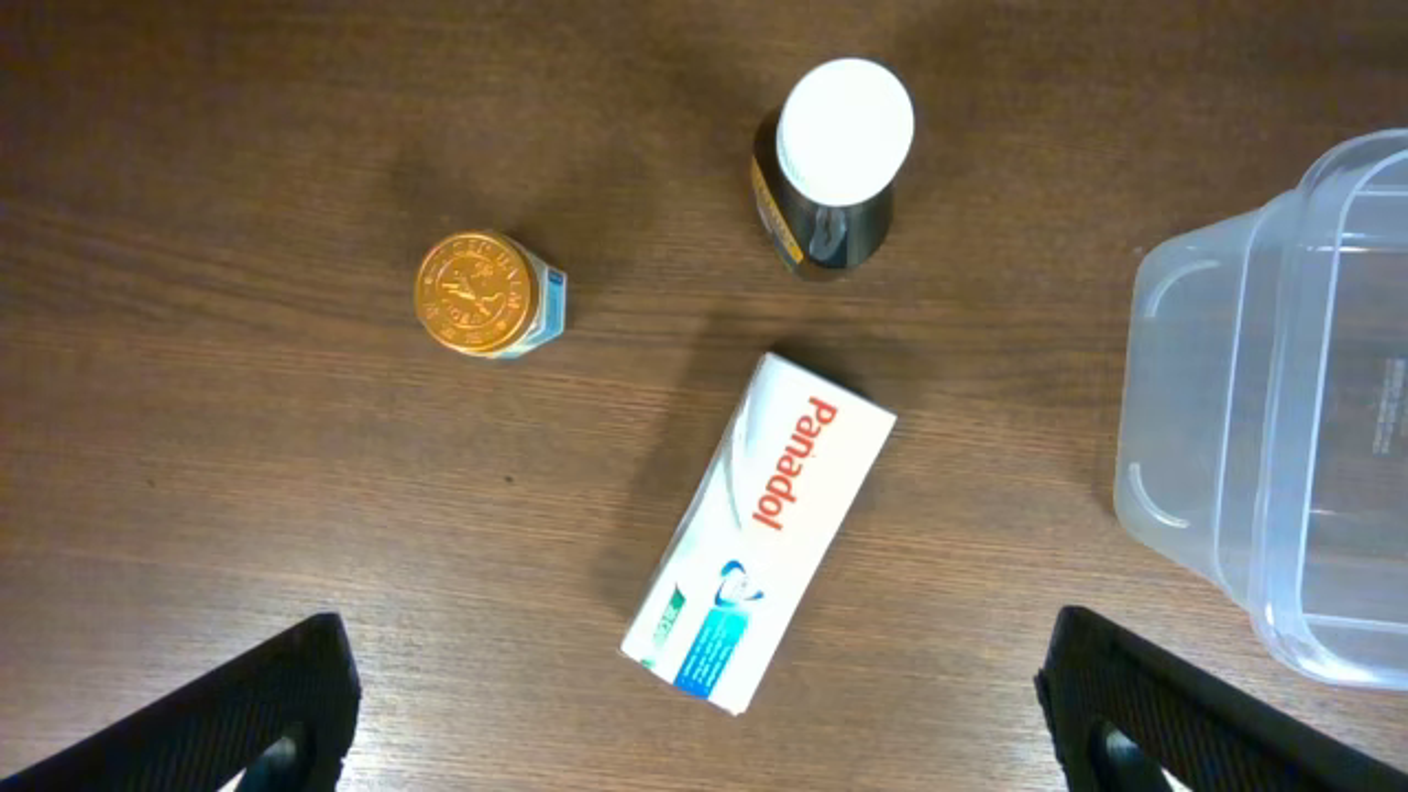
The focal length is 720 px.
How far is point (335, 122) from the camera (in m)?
0.28
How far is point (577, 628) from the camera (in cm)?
28.6
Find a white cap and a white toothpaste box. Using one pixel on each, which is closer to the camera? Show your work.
White cap: at (848, 111), depth ≈ 16.2 cm
White toothpaste box: at (804, 436), depth ≈ 24.7 cm
Compare the depths: 16.2 < 24.7
Closer: white cap
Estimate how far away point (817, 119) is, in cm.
16.3
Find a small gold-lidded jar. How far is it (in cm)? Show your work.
Pixel: (491, 295)
Edges: (416, 294), (564, 294)
Span in pixels = 564 - 416 = 148 px
Real span ≈ 5.0 cm
Distance = focal length × real span / span in pixels = 720 × 5.0 / 148 = 24.3 cm
